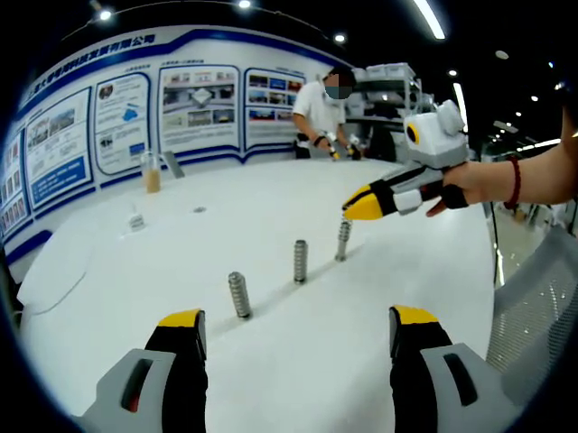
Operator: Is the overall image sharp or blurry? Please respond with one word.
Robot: Blurry
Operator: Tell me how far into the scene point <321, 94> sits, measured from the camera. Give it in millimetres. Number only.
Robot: 1266
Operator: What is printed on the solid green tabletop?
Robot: The tabletop is white, not green.
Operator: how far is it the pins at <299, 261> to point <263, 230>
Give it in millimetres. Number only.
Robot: 156
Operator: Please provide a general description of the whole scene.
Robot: The photo shows a wide-angle view of a white table on which several small metallic, ridged cylinders stand upright, with yellow-tipped gripper jaws in the foreground. A hand at the right holds a similar yellow-tipped device near one of the cylinders, while a person in a white shirt stands at the far side of the table. Blue and white display panels cover the wall behind, beneath a dark ceiling with bright lights.
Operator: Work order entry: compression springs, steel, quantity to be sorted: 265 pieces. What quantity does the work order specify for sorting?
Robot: 265 pieces
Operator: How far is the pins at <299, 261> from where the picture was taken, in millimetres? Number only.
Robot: 217
